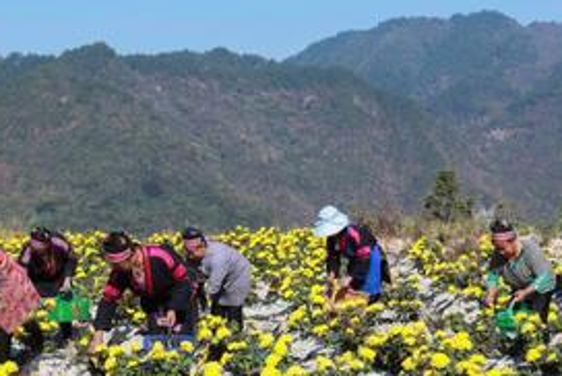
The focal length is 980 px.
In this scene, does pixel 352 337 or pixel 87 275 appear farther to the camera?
pixel 87 275

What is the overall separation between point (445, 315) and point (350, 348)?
96.2 inches

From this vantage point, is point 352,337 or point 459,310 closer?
point 352,337

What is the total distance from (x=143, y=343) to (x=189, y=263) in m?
0.90

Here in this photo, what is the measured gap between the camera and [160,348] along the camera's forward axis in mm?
8839

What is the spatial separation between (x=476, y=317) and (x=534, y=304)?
2.02 meters

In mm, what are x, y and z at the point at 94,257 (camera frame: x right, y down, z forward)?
(-3358, 1250, 17486)

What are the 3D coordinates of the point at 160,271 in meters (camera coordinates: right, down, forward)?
(-1.10, 0.76, 8.84)

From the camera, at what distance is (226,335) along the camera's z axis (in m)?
9.60

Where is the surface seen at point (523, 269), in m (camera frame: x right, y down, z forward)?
(2.41, 0.82, 9.71)

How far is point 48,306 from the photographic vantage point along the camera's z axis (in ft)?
35.8

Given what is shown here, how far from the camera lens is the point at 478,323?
35.3 ft

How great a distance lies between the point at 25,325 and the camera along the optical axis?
10904 mm

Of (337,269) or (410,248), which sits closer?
(337,269)

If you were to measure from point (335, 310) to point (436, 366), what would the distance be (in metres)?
2.42

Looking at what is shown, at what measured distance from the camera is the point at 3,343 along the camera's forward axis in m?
9.91

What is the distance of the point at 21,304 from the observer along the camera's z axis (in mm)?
9792

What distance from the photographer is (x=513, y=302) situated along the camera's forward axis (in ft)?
31.4

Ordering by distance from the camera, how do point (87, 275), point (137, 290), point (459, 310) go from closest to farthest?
1. point (137, 290)
2. point (459, 310)
3. point (87, 275)

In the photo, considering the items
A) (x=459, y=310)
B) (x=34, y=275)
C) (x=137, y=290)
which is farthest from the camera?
(x=459, y=310)

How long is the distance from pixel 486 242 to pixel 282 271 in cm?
373

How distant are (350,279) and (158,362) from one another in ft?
8.79

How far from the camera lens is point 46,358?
11.0 meters
